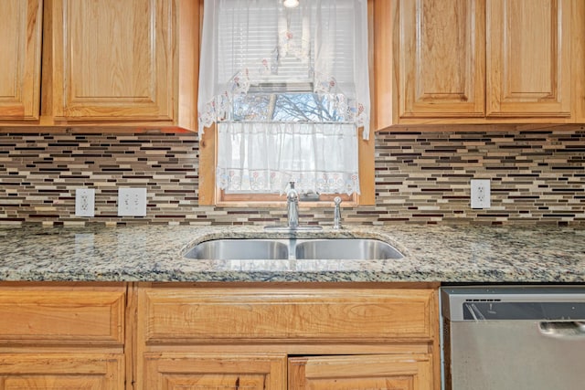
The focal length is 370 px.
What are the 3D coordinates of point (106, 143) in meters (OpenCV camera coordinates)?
(-0.81, -0.22, 1.62)

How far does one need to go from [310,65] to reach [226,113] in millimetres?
427

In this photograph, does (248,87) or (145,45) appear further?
(248,87)

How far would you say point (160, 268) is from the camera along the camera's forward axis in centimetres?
91

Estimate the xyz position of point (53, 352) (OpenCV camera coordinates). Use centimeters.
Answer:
(-58, 38, 90)

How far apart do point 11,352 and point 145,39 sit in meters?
1.04

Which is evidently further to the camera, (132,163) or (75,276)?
(132,163)

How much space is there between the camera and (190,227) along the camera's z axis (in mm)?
1591

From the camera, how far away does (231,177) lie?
5.37ft

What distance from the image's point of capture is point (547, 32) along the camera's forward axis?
131cm

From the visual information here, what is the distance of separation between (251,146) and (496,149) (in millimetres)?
1076

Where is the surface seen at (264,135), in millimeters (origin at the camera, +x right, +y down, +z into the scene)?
(-124, -265, 1646)

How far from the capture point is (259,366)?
900 mm

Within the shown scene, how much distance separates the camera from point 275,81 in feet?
5.28

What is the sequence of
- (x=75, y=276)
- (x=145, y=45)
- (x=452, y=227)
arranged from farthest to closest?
1. (x=452, y=227)
2. (x=145, y=45)
3. (x=75, y=276)

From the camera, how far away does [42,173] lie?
1.62 m

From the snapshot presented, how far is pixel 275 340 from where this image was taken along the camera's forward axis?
90cm

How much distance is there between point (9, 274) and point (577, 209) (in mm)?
2067

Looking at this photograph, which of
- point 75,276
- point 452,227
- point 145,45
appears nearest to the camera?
point 75,276

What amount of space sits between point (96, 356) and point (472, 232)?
1331mm

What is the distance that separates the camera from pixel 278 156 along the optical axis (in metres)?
1.65

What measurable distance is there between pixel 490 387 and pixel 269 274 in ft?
1.90

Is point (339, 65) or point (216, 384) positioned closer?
point (216, 384)
